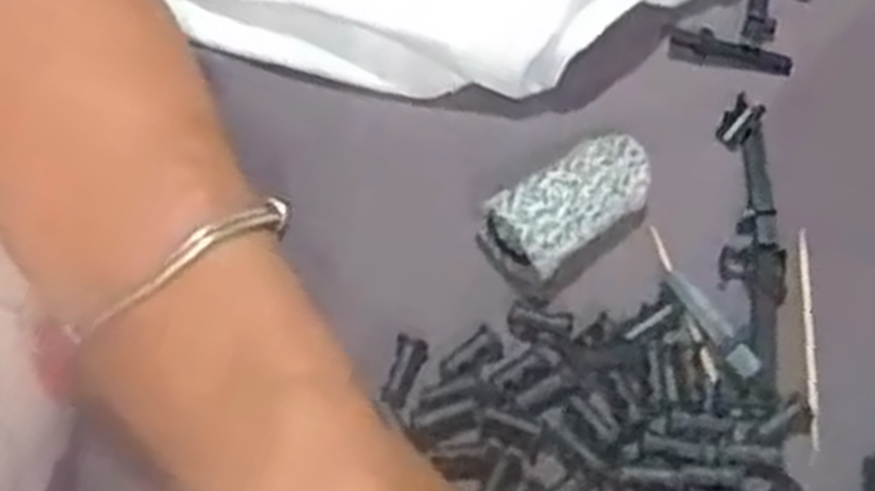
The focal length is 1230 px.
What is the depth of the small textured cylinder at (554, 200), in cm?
32.5
